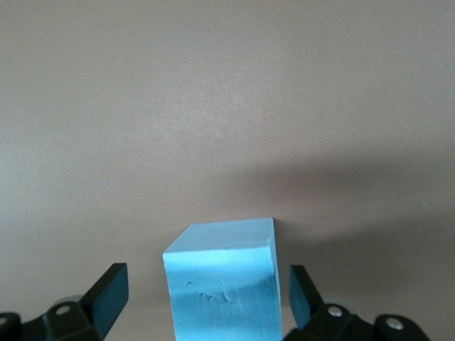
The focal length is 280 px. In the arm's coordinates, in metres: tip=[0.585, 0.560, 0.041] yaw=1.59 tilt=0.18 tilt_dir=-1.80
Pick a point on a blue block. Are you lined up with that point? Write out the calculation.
Blue block: pixel (222, 266)
Where the gripper would land: (211, 271)
Gap right in the image ≈ 0.012 m
Gap up in the image ≈ 0.014 m
Image right, in the arm's axes = (cos(yaw), sin(yaw)) = (cos(1.59), sin(1.59)) = (-0.019, 1.000)
Image up, in the arm's axes = (-sin(yaw), cos(yaw)) = (-1.000, -0.019)
Move = gap right × image right + gap up × image up = 0.012 × (-0.019, 1.000) + 0.014 × (-1.000, -0.019) = (-0.014, 0.012) m
Goal = tip + move = (0.585, 0.560) + (-0.014, 0.012) = (0.571, 0.572) m
Distance to move = √((-0.014)² + 0.012²) = 0.018 m
Lined up (within 0.02 m)? 0.018 < 0.02, so yes
